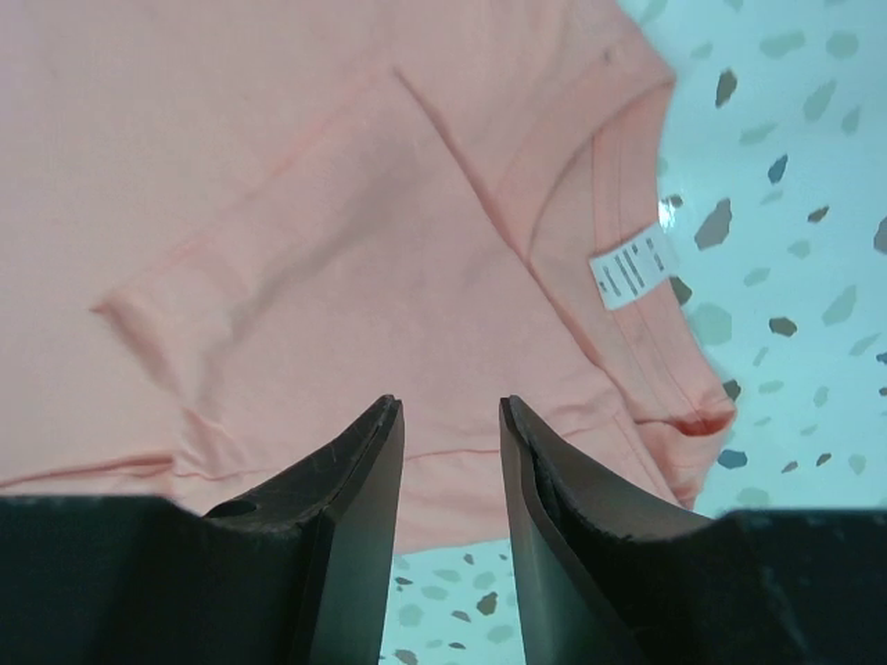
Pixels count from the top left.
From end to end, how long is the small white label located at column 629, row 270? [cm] 3.5 centimetres.
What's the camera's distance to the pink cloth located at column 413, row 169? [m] 0.228 metres.
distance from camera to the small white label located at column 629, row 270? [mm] 241 millimetres.
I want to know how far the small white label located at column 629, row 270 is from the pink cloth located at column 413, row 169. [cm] 10.4 centimetres.
